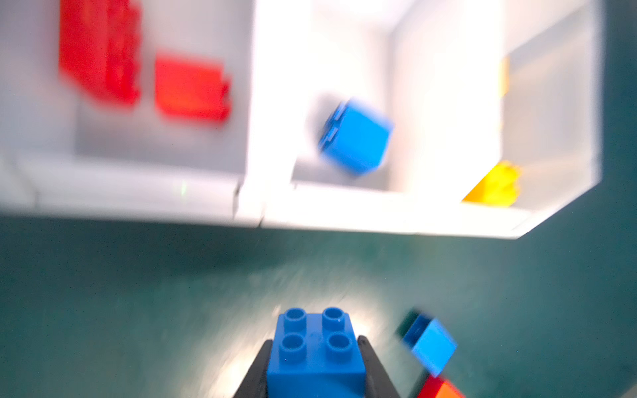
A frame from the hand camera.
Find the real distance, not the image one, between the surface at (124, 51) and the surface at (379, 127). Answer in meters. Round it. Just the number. 0.16
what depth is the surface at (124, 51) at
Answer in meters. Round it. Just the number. 0.12
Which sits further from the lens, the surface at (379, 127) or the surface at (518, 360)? surface at (518, 360)
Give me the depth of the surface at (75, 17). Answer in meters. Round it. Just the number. 0.11
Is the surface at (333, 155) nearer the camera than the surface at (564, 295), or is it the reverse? surface at (333, 155)
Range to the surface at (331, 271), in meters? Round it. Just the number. 0.18
